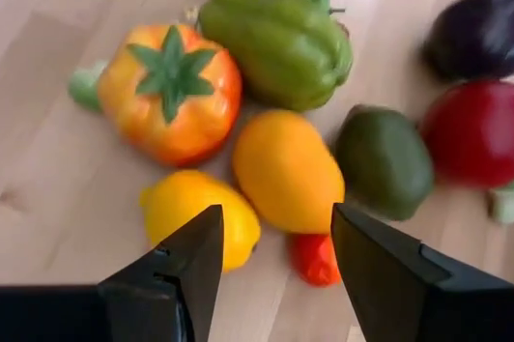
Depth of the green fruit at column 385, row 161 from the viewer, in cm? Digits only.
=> 18.2
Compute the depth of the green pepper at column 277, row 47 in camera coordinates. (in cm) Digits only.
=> 16.7
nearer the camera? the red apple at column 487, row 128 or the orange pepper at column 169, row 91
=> orange pepper
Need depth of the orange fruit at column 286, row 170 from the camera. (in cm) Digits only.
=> 16.5
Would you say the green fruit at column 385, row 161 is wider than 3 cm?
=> yes
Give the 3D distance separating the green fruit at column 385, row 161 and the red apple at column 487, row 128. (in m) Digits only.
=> 0.065
